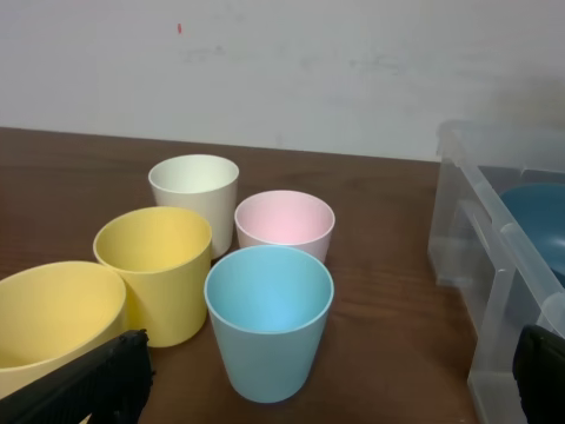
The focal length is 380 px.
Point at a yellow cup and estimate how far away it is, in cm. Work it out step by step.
Location: (151, 245)
Opposite edges: (137, 210), (196, 331)
Span in the image = sqrt((196 - 137)^2 + (331 - 210)^2) = 135 px
Physical span: about 10.1 cm
Distance from the camera = focal length * physical span / span in the image = 380 * 10.1 / 135 = 28.4 cm
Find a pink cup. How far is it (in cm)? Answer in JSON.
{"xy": [281, 217], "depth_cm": 33.5}
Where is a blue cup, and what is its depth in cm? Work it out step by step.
Location: (268, 283)
Opposite edges: (239, 393), (281, 247)
Span in the image = sqrt((281 - 239)^2 + (393 - 247)^2) = 152 px
Physical span: about 9.9 cm
Distance from the camera = focal length * physical span / span in the image = 380 * 9.9 / 152 = 24.8 cm
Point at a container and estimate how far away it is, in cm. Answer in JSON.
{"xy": [562, 152], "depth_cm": 37.5}
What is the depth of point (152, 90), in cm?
57.0
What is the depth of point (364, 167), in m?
0.581
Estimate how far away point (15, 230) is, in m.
0.387
